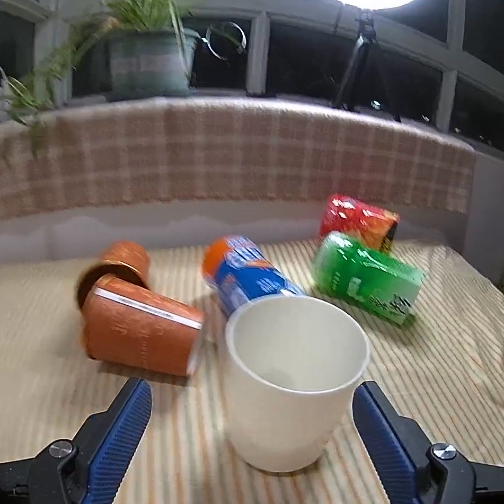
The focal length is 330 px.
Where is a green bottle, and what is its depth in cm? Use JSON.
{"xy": [354, 273], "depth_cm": 32.8}
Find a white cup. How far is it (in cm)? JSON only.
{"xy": [295, 364], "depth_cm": 19.7}
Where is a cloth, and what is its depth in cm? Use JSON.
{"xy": [163, 149], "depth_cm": 36.9}
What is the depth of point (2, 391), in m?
0.215
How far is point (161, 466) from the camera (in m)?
0.191
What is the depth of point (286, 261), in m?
0.424
